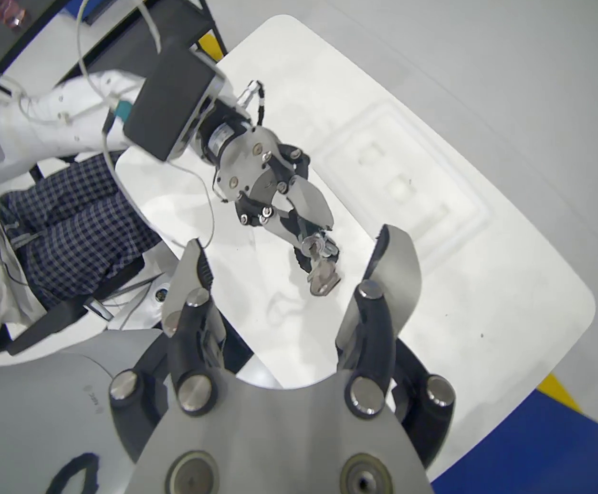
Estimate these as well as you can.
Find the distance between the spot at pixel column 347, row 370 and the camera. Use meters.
0.066
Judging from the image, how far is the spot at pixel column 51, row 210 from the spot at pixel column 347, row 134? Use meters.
0.842
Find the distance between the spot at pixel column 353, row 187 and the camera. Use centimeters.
45.6
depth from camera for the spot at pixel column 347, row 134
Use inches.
18.5
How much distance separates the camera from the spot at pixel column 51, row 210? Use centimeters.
58.6
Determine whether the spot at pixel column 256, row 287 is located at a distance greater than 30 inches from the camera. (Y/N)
N
